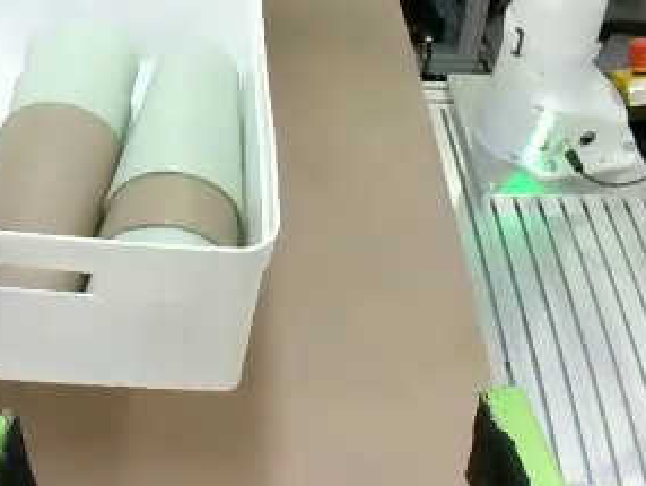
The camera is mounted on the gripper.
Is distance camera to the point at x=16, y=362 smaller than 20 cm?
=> no
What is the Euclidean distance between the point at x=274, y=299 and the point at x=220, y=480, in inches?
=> It comes to 6.7 in.
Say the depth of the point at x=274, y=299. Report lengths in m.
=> 0.668 m.
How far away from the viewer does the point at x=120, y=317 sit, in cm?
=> Close to 40.2 cm.
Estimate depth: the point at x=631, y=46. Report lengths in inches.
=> Its depth is about 42.8 in.
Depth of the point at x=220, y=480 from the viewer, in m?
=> Somewhere near 0.552 m.
